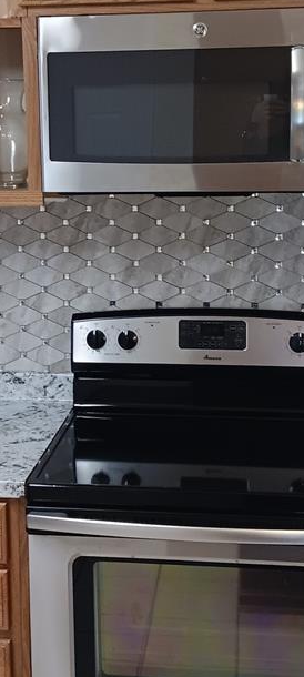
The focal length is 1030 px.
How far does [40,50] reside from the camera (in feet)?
7.24

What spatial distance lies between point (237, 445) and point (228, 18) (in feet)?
3.12

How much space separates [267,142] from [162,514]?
0.81 m

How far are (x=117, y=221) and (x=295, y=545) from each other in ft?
3.14

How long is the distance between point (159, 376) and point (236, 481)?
1.53 feet

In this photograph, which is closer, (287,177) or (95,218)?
(287,177)

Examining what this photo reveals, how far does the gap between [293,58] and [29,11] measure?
60cm

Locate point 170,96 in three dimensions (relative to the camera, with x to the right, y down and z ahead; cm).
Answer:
(4, -52, 218)

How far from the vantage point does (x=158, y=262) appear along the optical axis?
262cm

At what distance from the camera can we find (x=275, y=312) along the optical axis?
2.50 m

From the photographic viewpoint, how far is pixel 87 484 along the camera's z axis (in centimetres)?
212

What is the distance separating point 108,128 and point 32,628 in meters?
1.07

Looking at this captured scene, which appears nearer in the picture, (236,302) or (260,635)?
(260,635)

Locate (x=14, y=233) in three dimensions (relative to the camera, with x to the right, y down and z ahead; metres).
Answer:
(-0.36, -0.27, 2.65)

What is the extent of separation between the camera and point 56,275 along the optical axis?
2.66 meters

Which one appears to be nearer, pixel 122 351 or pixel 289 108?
pixel 289 108

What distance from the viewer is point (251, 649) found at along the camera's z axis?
7.09 feet

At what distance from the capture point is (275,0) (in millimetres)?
2185

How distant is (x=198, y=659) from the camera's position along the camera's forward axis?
7.14 ft

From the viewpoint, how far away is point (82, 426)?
251 cm

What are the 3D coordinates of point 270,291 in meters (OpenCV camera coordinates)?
(0.30, -0.12, 2.60)
